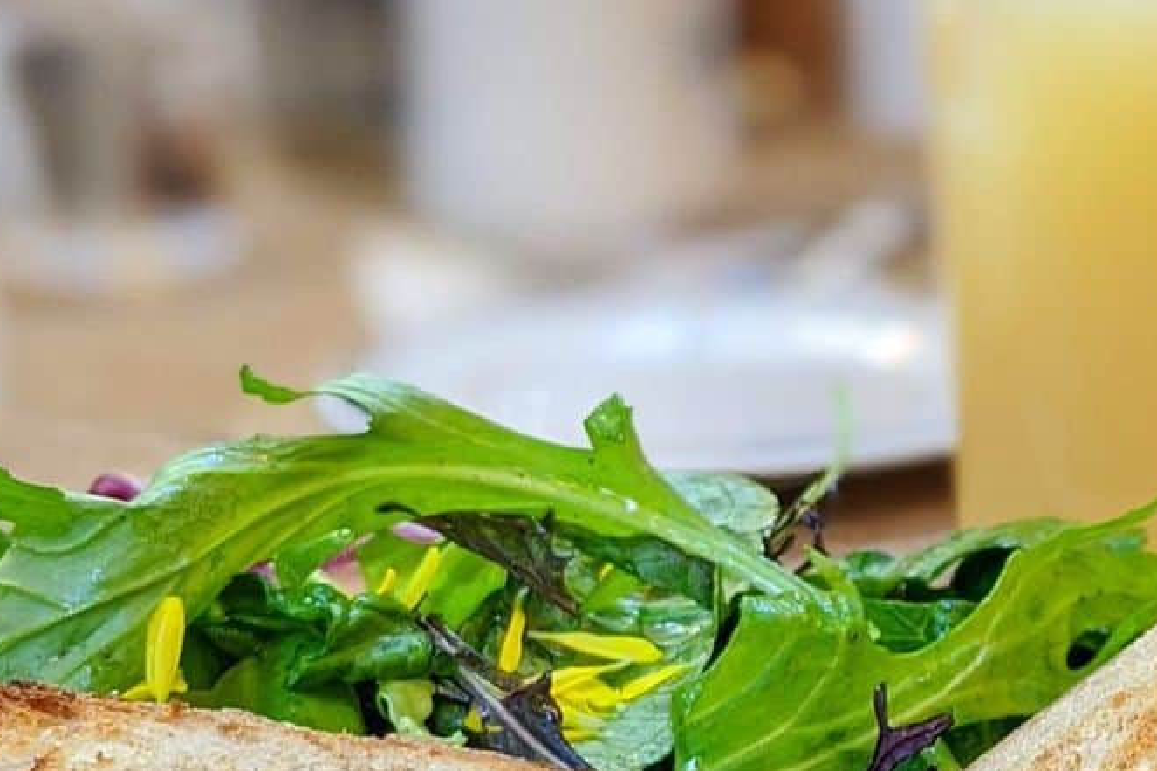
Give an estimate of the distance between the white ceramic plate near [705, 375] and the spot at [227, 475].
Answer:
295 mm
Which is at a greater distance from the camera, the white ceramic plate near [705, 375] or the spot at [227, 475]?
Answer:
the white ceramic plate near [705, 375]
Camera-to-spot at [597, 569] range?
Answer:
514 mm
